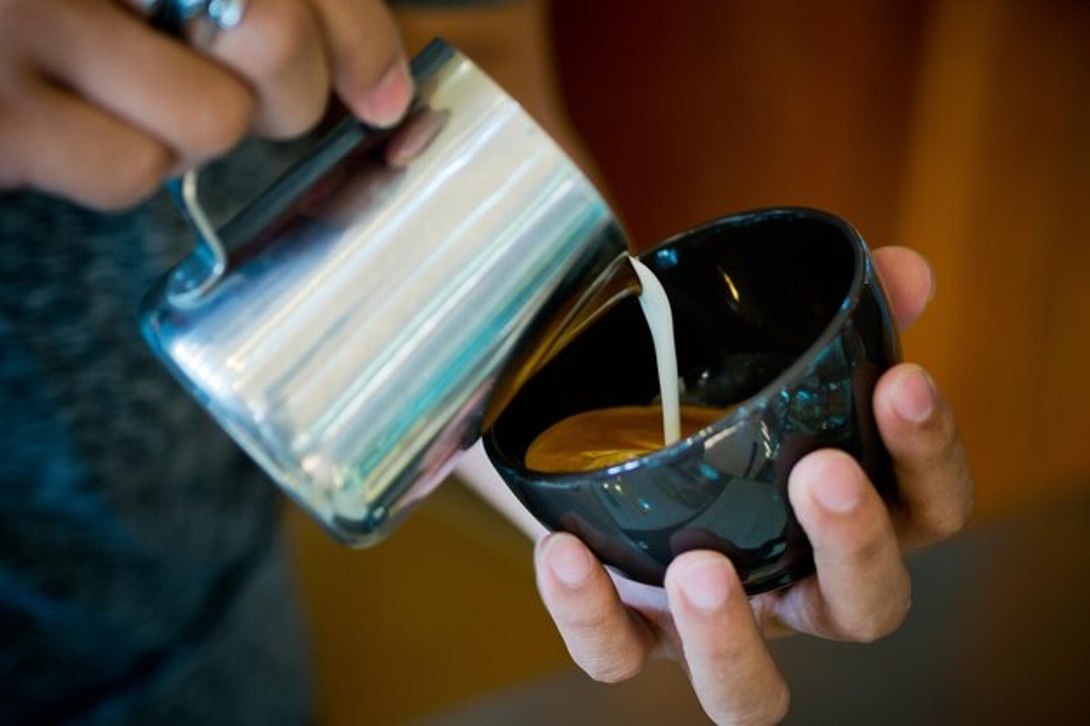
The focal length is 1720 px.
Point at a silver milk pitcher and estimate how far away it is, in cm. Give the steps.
Location: (389, 295)
Opposite edges: (232, 434), (559, 148)
Apparent size = √((559 − 232)² + (434 − 148)²) = 434 px
Physical size ≈ 9.5 cm
Depth = focal length × physical size ÷ apparent size = 1720 × 9.5 ÷ 434 = 37.6 cm
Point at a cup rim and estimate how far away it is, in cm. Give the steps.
Location: (775, 380)
Opposite edges: (535, 484), (855, 230)
Apparent size = √((855 − 535)² + (484 − 230)²) = 409 px
Physical size ≈ 9.3 cm
Depth = focal length × physical size ÷ apparent size = 1720 × 9.3 ÷ 409 = 39.1 cm
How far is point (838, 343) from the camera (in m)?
0.39
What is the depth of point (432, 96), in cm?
38.5
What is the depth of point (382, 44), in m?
0.38
